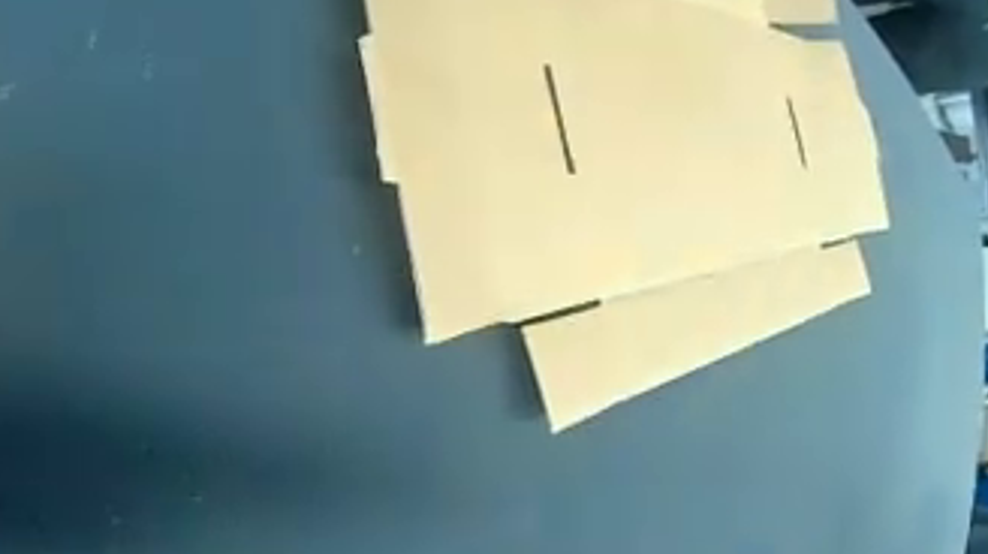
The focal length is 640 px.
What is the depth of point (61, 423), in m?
0.127
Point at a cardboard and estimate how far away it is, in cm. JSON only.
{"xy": [622, 347], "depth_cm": 23.6}
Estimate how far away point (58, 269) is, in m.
0.127
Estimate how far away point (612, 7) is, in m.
0.244
